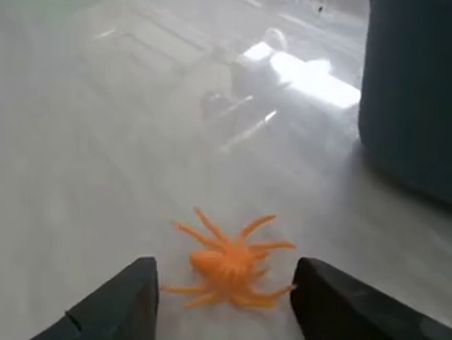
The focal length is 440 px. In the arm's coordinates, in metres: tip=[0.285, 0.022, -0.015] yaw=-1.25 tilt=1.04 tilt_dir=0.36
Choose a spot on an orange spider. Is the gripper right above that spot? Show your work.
Orange spider: at (228, 268)
Where the gripper would land: (240, 293)
Offset right in the image ~ -0.003 m
Offset up in the image ~ 0.006 m
Image right, in the arm's axes = (cos(yaw), sin(yaw)) = (cos(-1.25), sin(-1.25)) = (0.315, -0.949)
Image up, in the arm's axes = (-sin(yaw), cos(yaw)) = (0.949, 0.315)
Move = offset right * image right + offset up * image up = -0.003 * (0.315, -0.949) + 0.006 * (0.949, 0.315) = (0.005, 0.005) m
New position = tip + move = (0.285, 0.022) + (0.005, 0.005) = (0.290, 0.027) m
Distance to move = sqrt(0.005**2 + 0.005**2) = 0.007 m
Lined up (within 0.02 m)? 0.007 < 0.02, so yes
